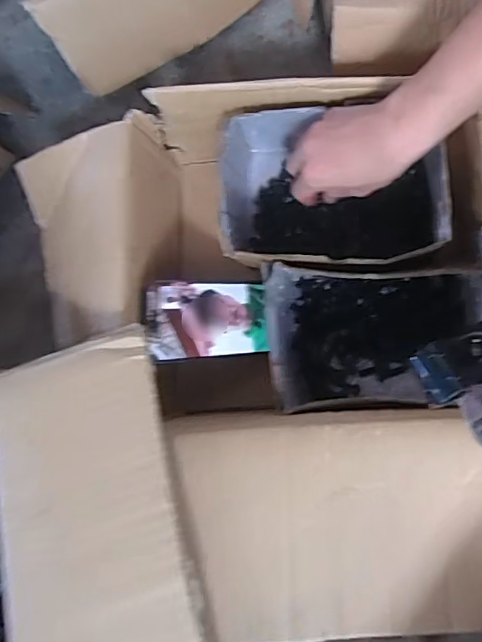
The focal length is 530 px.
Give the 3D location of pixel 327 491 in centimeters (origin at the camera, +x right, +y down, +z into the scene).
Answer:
(6.7, 11.5, 41.5)

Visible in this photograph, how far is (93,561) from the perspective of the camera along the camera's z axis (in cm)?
42.4

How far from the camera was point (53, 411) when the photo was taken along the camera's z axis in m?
0.436

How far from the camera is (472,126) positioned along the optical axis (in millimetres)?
414

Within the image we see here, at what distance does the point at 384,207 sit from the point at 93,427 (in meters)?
0.324

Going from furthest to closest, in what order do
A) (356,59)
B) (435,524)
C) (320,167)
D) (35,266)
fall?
(35,266)
(356,59)
(320,167)
(435,524)

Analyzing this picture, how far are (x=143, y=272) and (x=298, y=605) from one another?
0.275 metres

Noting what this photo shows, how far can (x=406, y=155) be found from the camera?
1.340ft

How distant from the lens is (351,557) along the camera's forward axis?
1.361 ft

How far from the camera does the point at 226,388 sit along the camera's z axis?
56.8cm

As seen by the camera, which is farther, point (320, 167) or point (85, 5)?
point (85, 5)

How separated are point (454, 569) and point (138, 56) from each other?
0.592 meters

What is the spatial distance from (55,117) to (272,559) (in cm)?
53.3

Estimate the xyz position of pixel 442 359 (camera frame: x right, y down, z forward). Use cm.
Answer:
(12.6, 2.2, 32.5)

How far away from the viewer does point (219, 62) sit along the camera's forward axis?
61.0cm

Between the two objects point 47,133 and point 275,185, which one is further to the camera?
point 47,133

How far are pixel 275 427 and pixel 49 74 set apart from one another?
0.525 metres

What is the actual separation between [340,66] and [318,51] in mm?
107

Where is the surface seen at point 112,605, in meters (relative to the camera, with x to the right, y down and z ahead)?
(-0.076, 0.173, 0.416)

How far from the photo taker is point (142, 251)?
1.584ft

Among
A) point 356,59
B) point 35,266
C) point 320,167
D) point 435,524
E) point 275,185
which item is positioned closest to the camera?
point 435,524

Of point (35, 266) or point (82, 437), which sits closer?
point (82, 437)

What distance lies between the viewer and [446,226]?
1.443 ft
